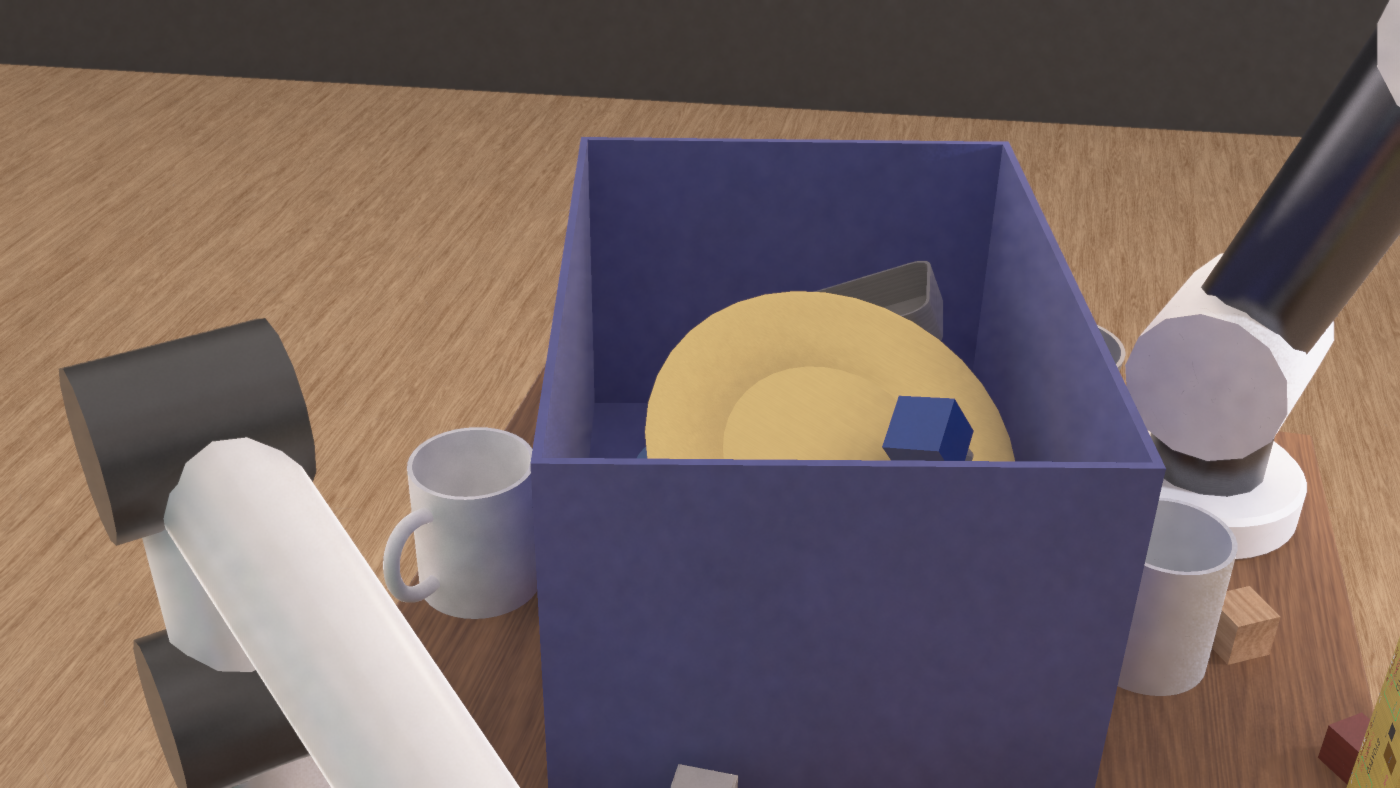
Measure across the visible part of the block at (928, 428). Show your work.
True size ~ 4.9 cm
Edges: (888, 428), (971, 428)
Size in the image = 971 - 888 = 83 px
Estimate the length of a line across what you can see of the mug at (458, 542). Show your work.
True size ~ 11.9 cm
Edges: (454, 430), (461, 617)
Size in the image = sqrt((461 - 454)**2 + (617 - 430)**2) = 187 px
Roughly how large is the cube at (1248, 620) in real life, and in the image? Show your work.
True size ~ 4.3 cm
Edges: (1238, 661), (1256, 593)
Size in the image = sqrt((1256 - 1238)**2 + (661 - 593)**2) = 70 px
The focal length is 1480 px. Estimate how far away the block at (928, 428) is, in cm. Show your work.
Distance from the camera = focal length * true size / size in the image = 1480 * 4.9 / 83 = 87.4 cm
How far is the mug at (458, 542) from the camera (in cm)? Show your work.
Distance from the camera = focal length * true size / size in the image = 1480 * 11.9 / 187 = 94.2 cm
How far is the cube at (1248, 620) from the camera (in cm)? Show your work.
Distance from the camera = focal length * true size / size in the image = 1480 * 4.3 / 70 = 90.9 cm
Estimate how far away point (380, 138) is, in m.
3.150
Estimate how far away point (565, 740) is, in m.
0.789
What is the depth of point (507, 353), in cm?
239.6
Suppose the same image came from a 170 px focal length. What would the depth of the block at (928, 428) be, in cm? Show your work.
Distance from the camera = focal length * true size / size in the image = 170 * 4.9 / 83 = 10.0 cm
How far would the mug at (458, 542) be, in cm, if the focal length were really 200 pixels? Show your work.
Distance from the camera = focal length * true size / size in the image = 200 * 11.9 / 187 = 12.7 cm
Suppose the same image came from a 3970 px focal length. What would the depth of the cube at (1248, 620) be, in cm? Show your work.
Distance from the camera = focal length * true size / size in the image = 3970 * 4.3 / 70 = 243.9 cm
